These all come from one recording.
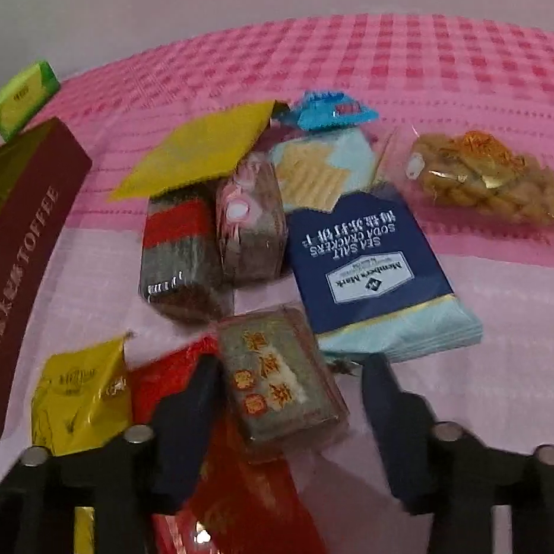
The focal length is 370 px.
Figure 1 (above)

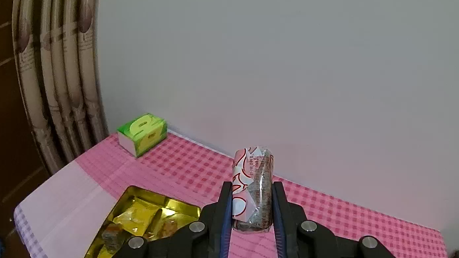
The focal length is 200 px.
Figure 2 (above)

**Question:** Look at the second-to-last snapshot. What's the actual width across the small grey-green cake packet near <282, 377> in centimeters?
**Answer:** 3 centimeters

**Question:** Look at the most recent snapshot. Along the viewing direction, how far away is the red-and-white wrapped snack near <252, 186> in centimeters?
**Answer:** 11 centimeters

